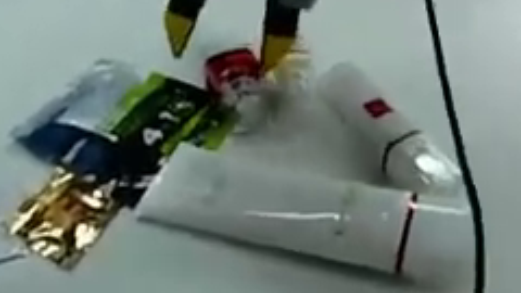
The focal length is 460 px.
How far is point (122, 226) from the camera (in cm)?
26.1
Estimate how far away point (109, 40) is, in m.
0.433
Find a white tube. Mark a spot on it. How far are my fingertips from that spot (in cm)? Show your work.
Where the fingertips would meet: at (263, 290), depth ~ 12.4 cm
White tube: at (383, 228), depth ~ 21.7 cm
Ahead = object depth - fingertip depth = 21.7 - 12.4 = 9.3 cm
Right of the fingertips ~ 5.7 cm
Down from the fingertips ~ 0.7 cm
Distance = sqrt(ahead**2 + right**2 + down**2) = sqrt(9.3**2 + 5.7**2 + 0.7**2) = 10.9 cm
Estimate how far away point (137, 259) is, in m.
0.244
